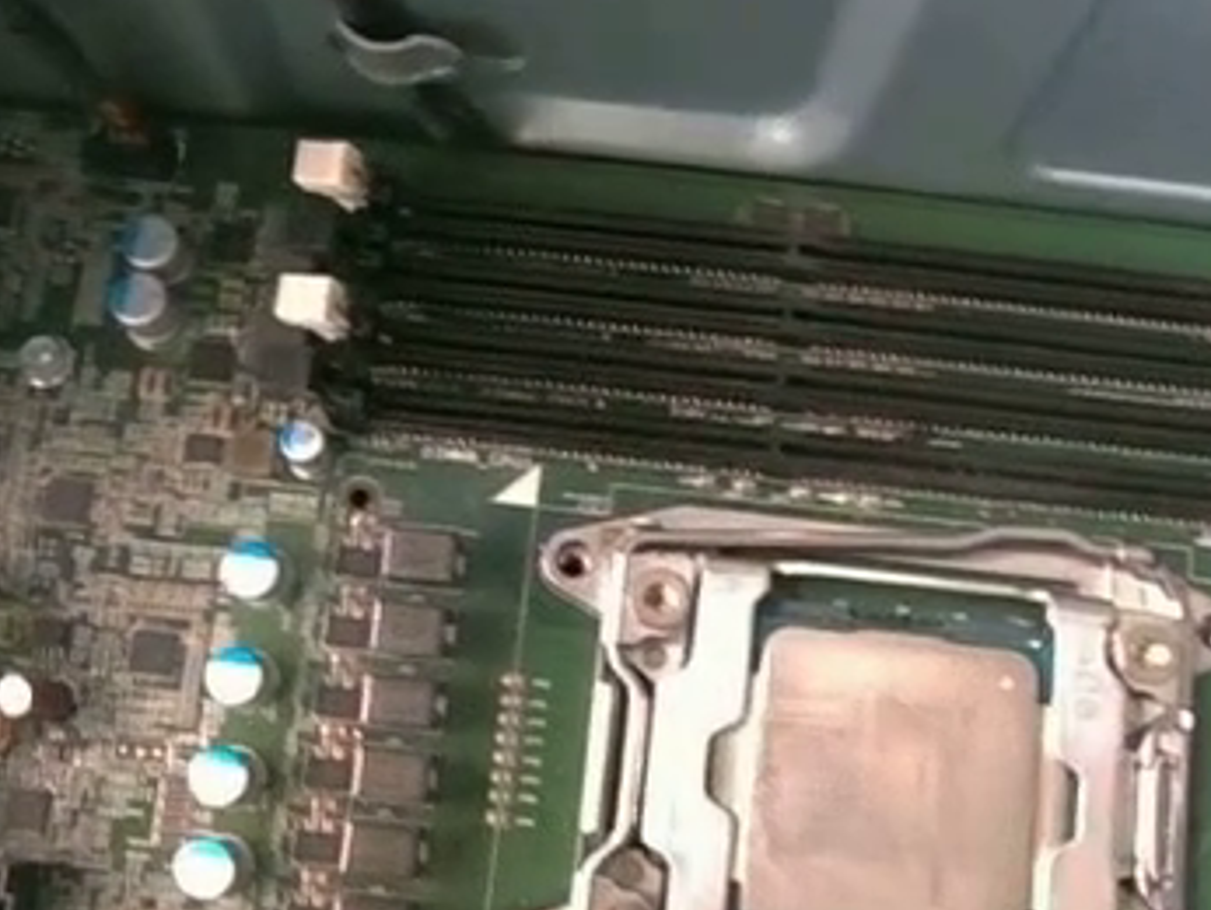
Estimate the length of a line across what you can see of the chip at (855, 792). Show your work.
True size ≈ 4.0 cm
Edges: (748, 786), (1038, 804)
Size in pixels = √((1038 - 748)² + (804 - 786)²) = 291 px
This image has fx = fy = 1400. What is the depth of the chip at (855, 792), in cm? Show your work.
Depth = focal length × true size / size in pixels = 1400 × 4.0 / 291 = 19.2 cm
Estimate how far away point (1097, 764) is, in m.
0.19
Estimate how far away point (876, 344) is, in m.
0.21
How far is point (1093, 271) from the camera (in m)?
0.21
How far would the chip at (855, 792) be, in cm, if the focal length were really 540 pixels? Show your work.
Depth = focal length × true size / size in pixels = 540 × 4.0 / 291 = 7.4 cm
